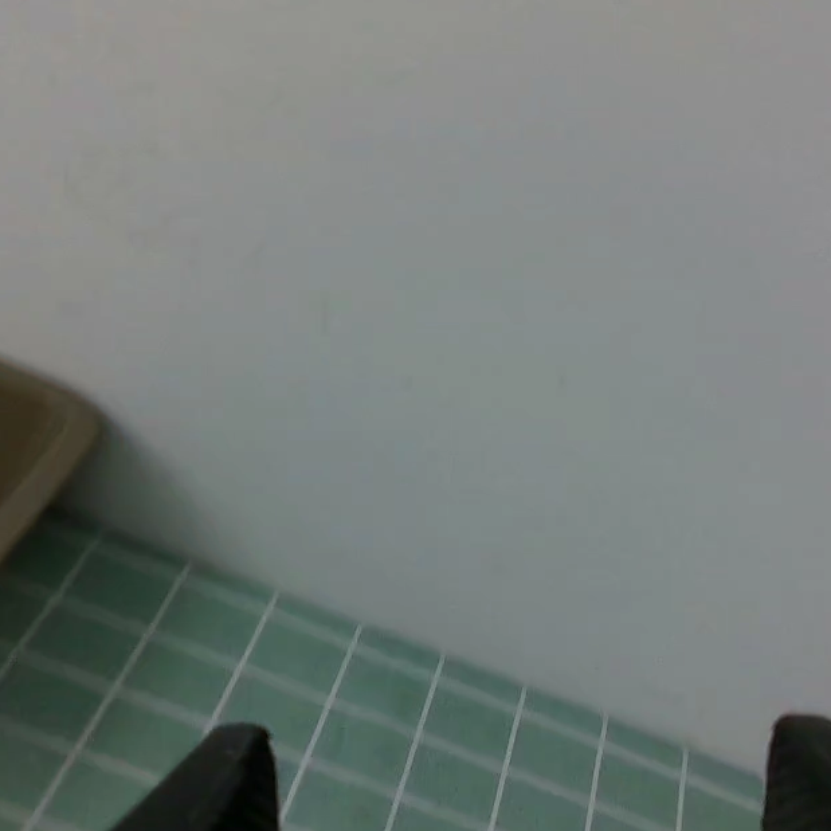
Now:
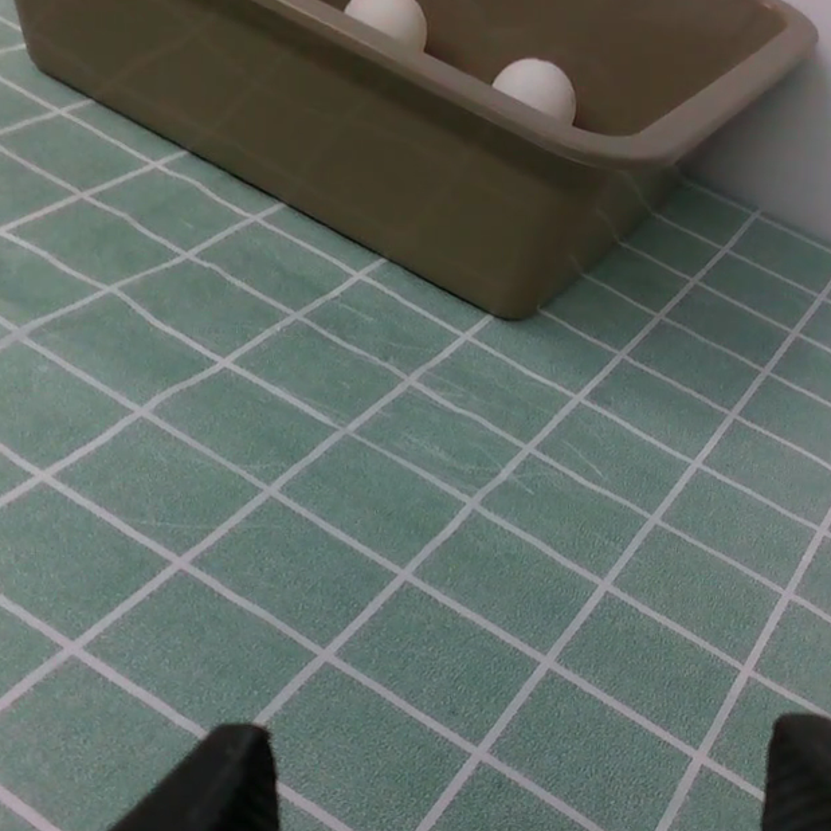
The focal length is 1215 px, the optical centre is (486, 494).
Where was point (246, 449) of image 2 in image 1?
out of view
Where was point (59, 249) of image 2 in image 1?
out of view
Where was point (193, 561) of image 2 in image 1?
out of view
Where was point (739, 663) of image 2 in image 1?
out of view
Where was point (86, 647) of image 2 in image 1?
out of view
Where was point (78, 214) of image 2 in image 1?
out of view
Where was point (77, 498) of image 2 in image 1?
out of view
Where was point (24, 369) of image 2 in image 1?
out of view
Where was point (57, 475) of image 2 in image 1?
out of view
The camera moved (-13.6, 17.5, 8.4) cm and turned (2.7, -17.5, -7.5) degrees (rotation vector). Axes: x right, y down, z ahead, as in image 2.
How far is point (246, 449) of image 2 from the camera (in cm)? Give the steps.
Same point in image 1: out of view, so can't triangulate
Depth ≈ 37.0 cm
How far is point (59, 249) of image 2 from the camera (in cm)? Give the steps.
Same point in image 1: out of view, so can't triangulate
Depth ≈ 42.0 cm
